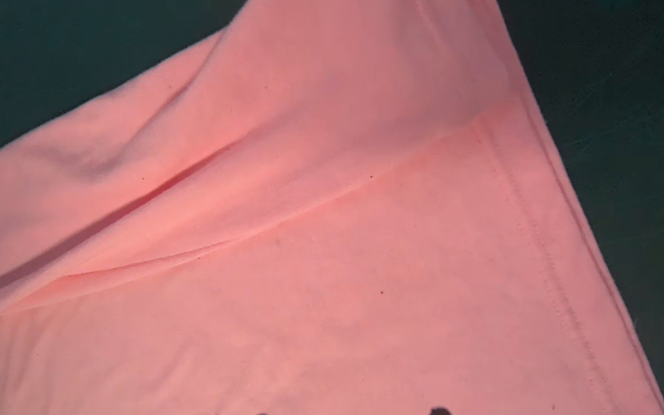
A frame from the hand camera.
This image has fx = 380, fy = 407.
I want to know how far pixel (468, 112) is from the camera.
[A] 17.8 centimeters
[B] 12.0 centimeters
A
Would you say pixel (13, 60) or pixel (379, 41) is farther from the camera?
[A] pixel (379, 41)
[B] pixel (13, 60)
B
From the camera's point of view, is pixel (218, 340) more than 10 centimeters away?
[A] Yes
[B] No
A
Depth estimate for pixel (466, 125), please.
[A] 39.7 centimeters
[B] 18.1 centimeters
[C] 87.2 centimeters
B
For this image, determine the depth of pixel (257, 186).
[A] 20.5 centimeters
[B] 11.6 centimeters
A
